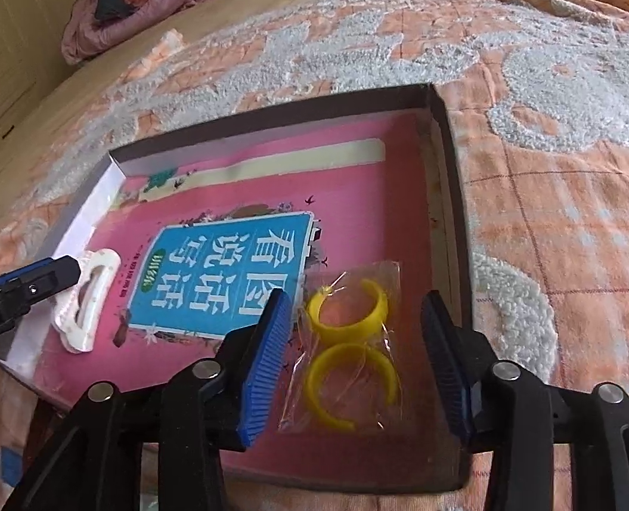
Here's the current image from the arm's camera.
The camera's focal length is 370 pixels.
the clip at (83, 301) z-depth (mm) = 213
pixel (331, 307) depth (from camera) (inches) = 6.9
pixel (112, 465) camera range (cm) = 5.5
